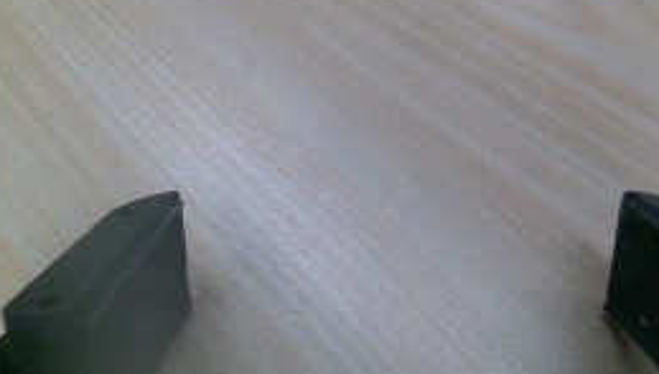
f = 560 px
further back: the surface at (428, 13) or the surface at (645, 174) - the surface at (428, 13)
greater camera distance (the surface at (344, 97), the surface at (36, 372)) - the surface at (344, 97)
direct distance the surface at (36, 372)–the surface at (645, 174) - 0.116 m
depth of the surface at (459, 278) - 0.107 m
depth to the surface at (370, 16) - 0.139 m
the surface at (64, 151) z-depth - 0.124 m
